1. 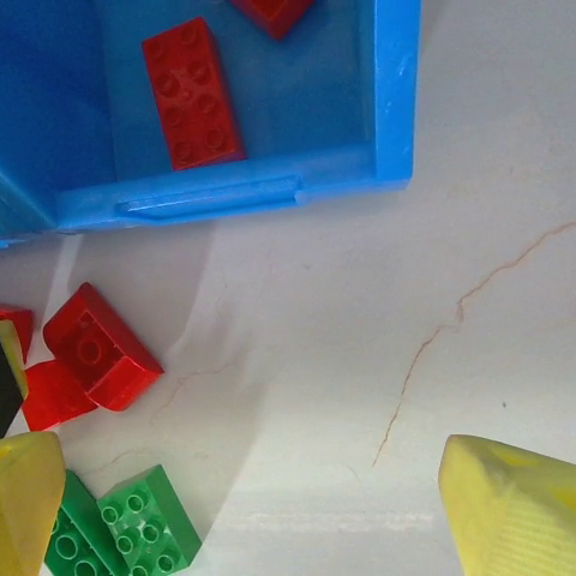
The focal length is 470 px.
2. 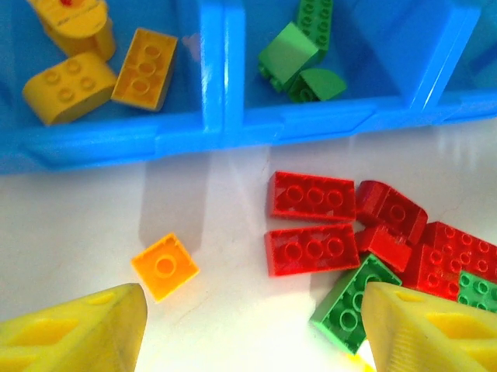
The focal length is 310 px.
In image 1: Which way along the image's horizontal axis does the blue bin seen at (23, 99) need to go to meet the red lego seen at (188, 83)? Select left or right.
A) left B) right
B) right
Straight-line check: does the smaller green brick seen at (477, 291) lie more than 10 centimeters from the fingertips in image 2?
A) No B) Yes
B) Yes
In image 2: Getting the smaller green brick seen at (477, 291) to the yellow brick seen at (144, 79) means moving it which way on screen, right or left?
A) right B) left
B) left
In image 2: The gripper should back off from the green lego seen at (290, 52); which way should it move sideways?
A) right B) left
B) left
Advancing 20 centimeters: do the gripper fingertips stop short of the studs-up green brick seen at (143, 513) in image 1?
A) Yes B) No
B) No
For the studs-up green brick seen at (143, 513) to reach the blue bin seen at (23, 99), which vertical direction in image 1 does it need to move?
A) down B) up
B) up
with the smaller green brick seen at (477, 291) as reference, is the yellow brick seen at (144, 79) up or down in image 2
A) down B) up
B) up
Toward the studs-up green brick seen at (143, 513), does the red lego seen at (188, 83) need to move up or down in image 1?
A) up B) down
B) down
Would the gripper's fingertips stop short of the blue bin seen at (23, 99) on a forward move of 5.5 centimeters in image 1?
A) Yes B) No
A) Yes
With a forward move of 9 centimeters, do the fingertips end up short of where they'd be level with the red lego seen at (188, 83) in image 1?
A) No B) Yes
B) Yes
